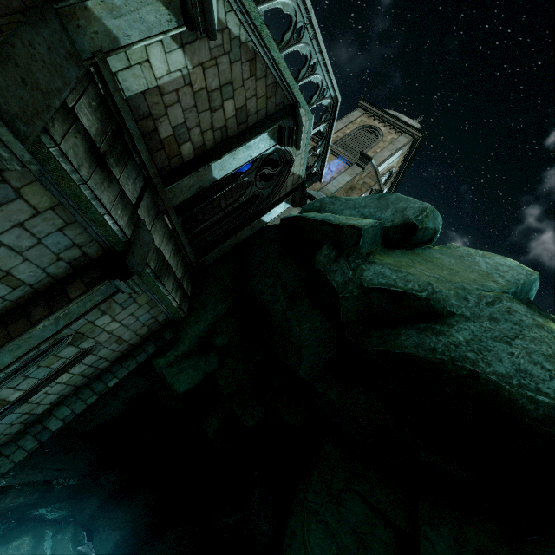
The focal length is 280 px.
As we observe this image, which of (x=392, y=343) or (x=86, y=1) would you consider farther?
(x=392, y=343)

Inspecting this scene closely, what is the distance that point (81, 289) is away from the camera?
5.00 meters

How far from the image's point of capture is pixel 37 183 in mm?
3826

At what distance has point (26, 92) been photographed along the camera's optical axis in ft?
9.90

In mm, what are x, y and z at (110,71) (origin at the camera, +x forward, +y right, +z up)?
(4047, -2434, 3004)

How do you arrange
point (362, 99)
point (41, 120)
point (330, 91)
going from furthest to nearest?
point (362, 99) > point (330, 91) > point (41, 120)

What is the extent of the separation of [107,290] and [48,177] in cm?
224

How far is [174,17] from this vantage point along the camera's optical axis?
4.19 m

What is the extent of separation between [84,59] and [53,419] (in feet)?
28.2

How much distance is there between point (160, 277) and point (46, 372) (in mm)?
3348

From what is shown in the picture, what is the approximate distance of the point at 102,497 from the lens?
13586 millimetres

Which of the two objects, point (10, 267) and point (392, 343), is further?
point (392, 343)

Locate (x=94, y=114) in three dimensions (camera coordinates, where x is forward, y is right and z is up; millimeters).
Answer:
(4074, -2680, 2387)

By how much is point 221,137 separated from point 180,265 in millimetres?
3630

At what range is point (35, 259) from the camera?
4520 millimetres

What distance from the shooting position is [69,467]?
471 inches

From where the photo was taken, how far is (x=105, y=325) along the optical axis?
685cm

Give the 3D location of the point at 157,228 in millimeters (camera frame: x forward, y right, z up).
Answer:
(6375, -2759, 1126)

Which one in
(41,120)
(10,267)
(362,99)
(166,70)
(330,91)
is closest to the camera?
(41,120)

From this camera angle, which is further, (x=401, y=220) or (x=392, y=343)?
(x=401, y=220)

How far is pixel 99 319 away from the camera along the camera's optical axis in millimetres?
6523

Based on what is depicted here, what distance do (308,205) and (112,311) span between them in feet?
21.8

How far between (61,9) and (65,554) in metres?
19.2
